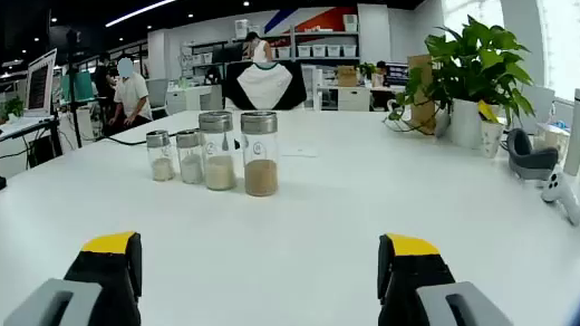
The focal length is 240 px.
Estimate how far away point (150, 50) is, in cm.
501.3
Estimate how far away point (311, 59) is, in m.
4.685
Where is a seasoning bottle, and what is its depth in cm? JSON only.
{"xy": [258, 123], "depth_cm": 32.1}
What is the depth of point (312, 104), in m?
2.653
